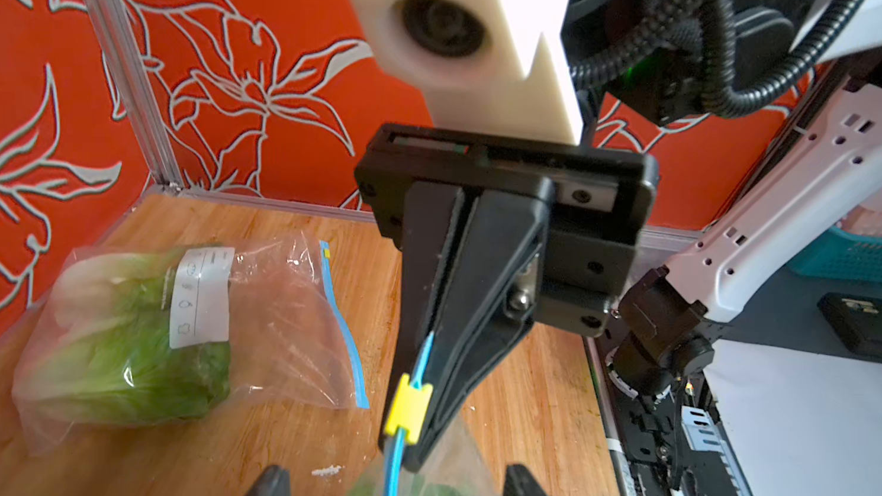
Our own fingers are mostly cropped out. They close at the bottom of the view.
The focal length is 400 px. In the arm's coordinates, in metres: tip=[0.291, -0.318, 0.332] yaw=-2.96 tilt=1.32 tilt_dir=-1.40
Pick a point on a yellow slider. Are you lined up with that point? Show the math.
Yellow slider: pixel (405, 410)
Where the gripper would land if it went straight down: below the image
Gap right in the image ≈ 0.001 m
Gap up in the image ≈ 0.016 m
Image right, in the arm's axes = (cos(yaw), sin(yaw)) = (cos(-2.96), sin(-2.96)) = (-0.984, -0.181)
Image up, in the arm's axes = (-sin(yaw), cos(yaw)) = (0.181, -0.984)
Move = gap right × image right + gap up × image up = 0.001 × (-0.984, -0.181) + 0.016 × (0.181, -0.984) = (0.002, -0.016) m
Target = tip + move = (0.291, -0.318) + (0.002, -0.016) = (0.293, -0.334) m
Length of the move = √(0.002² + (-0.016)²) = 0.016 m
Lined up (within 0.02 m)? 0.016 < 0.02, so yes
